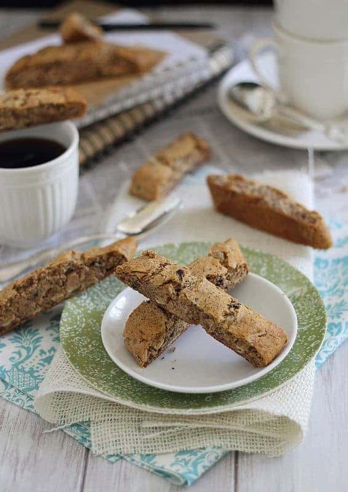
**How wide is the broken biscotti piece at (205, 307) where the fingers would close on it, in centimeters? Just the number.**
2.4

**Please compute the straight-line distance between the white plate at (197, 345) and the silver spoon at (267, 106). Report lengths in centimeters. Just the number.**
34.2

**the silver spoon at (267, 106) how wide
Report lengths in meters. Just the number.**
0.030

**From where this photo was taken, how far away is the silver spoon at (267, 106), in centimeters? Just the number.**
83.6

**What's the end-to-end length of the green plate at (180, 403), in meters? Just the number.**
0.156

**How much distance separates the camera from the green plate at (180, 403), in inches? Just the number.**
20.6

